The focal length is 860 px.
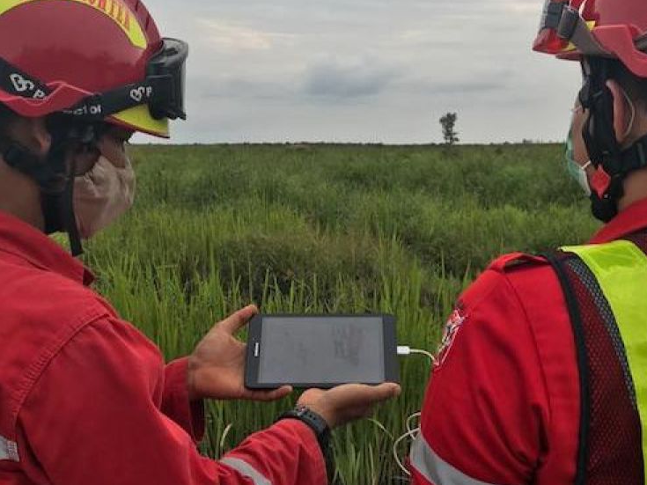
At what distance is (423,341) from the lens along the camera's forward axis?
4467mm

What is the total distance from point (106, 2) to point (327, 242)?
637 cm

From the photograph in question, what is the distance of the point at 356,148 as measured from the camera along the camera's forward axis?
5623 cm

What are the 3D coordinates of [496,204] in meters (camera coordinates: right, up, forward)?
(3.39, 0.74, 16.73)

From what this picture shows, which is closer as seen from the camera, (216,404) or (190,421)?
(190,421)

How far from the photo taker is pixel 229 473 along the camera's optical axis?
65.4 inches

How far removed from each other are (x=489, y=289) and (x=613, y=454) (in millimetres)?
302

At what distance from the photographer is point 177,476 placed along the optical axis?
1.50m

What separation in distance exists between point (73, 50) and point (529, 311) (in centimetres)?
110

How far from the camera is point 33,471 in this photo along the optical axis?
1.47 metres

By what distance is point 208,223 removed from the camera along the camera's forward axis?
28.8ft

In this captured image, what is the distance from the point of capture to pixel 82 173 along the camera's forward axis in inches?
72.3

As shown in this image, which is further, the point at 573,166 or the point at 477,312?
the point at 573,166

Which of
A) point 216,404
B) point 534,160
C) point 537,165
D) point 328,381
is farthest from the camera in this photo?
point 534,160

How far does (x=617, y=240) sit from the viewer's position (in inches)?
54.8

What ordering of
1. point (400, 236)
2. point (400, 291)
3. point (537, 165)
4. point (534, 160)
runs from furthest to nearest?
point (534, 160) → point (537, 165) → point (400, 236) → point (400, 291)

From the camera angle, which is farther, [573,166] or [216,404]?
[216,404]

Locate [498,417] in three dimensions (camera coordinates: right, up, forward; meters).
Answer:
(0.26, -0.26, 1.28)

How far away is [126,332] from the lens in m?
1.53

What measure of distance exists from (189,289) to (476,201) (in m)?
10.4

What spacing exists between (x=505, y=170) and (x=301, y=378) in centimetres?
1822

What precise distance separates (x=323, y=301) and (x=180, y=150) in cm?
4999

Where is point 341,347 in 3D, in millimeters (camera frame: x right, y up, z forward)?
(47, -278, 2287)
